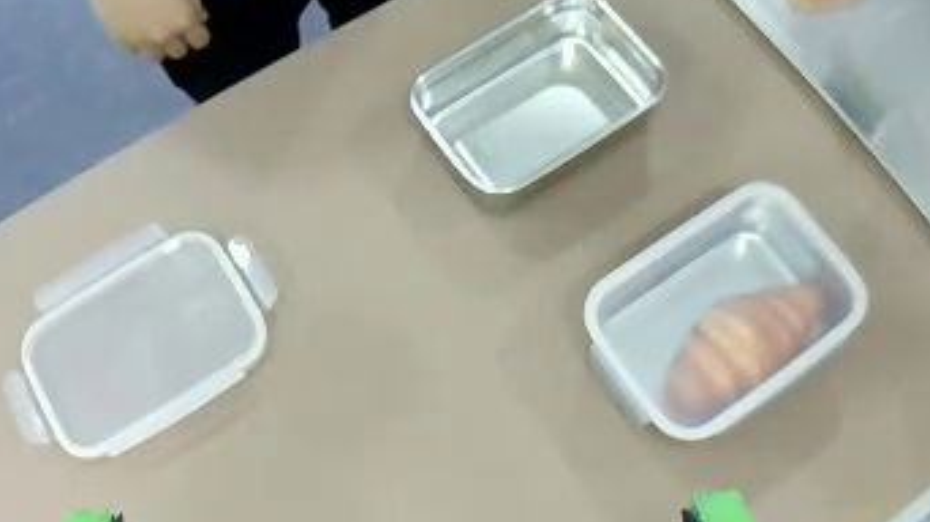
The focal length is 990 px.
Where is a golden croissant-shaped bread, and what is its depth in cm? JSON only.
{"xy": [749, 335], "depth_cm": 67.0}
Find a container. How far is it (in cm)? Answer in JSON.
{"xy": [754, 240], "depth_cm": 74.1}
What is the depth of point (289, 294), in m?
0.763
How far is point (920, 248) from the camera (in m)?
0.733
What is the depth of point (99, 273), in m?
0.773
